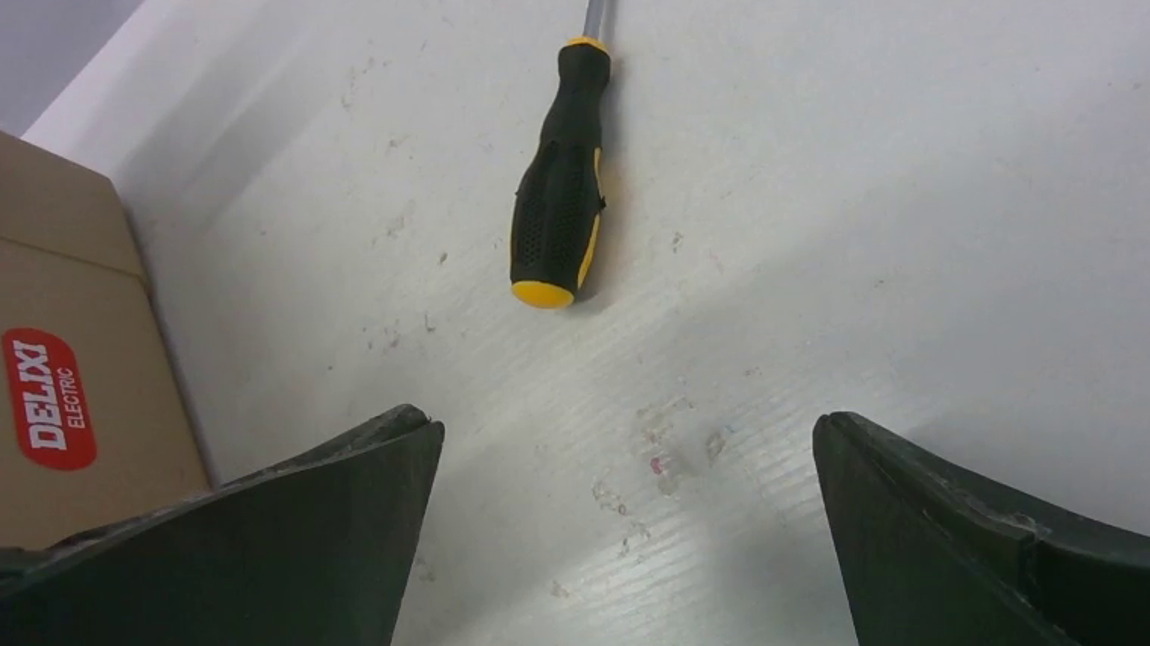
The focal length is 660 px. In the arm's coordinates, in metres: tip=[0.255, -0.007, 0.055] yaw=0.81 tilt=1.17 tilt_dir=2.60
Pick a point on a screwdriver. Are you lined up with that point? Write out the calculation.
Screwdriver: pixel (559, 191)
Where the gripper would land if lowered vertically: (708, 445)
Error right in the image ≈ -0.040 m
Error up in the image ≈ 0.081 m
Image right, in the arm's axes = (cos(yaw), sin(yaw)) = (cos(0.81), sin(0.81)) = (0.689, 0.724)
Image up, in the arm's axes = (-sin(yaw), cos(yaw)) = (-0.724, 0.689)
Move = error right · image right + error up · image up = -0.040 · (0.689, 0.724) + 0.081 · (-0.724, 0.689) = (-0.086, 0.027) m
Target = tip + move = (0.255, -0.007) + (-0.086, 0.027) = (0.169, 0.020) m
Distance to move = √((-0.086)² + 0.027²) = 0.090 m
Lined up (within 0.02 m)? 0.090 ≥ 0.02, so no
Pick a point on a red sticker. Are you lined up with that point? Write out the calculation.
Red sticker: pixel (46, 388)
Where the gripper would land if lowered vertically: (708, 445)
Error right in the image ≈ -0.248 m
Error up in the image ≈ 0.027 m
Image right, in the arm's axes = (cos(yaw), sin(yaw)) = (cos(0.81), sin(0.81)) = (0.689, 0.724)
Image up, in the arm's axes = (-sin(yaw), cos(yaw)) = (-0.724, 0.689)
Move = error right · image right + error up · image up = -0.248 · (0.689, 0.724) + 0.027 · (-0.724, 0.689) = (-0.190, -0.161) m
Target = tip + move = (0.255, -0.007) + (-0.190, -0.161) = (0.065, -0.168) m
Distance to move = √((-0.190)² + (-0.161)²) = 0.249 m
Lined up (within 0.02 m)? 0.249 ≥ 0.02, so no
